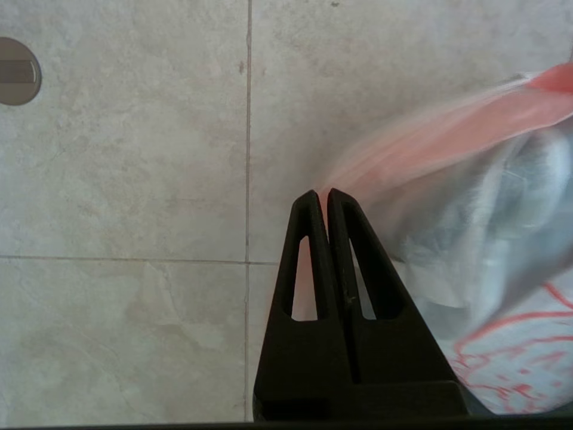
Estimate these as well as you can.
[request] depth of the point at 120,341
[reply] 44.1 cm
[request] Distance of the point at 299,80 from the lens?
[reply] 37.6 cm
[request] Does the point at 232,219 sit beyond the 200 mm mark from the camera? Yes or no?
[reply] yes
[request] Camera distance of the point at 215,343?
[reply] 44.3 cm
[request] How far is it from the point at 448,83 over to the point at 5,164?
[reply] 44.2 cm
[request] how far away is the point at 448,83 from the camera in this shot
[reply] 37.6 cm
